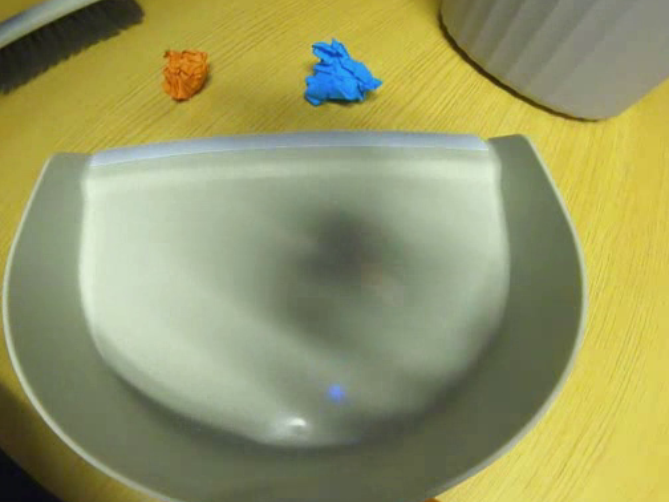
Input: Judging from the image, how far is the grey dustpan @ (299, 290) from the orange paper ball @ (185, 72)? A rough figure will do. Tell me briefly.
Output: Roughly 174mm.
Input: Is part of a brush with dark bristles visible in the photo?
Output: Yes, it is.
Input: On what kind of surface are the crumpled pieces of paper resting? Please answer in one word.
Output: Table
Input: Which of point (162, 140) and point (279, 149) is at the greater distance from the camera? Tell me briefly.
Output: Farther: point (162, 140)
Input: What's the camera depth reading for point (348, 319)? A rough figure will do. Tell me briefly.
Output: Estimated at 159mm.
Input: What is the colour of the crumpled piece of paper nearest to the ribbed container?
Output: Bright blue
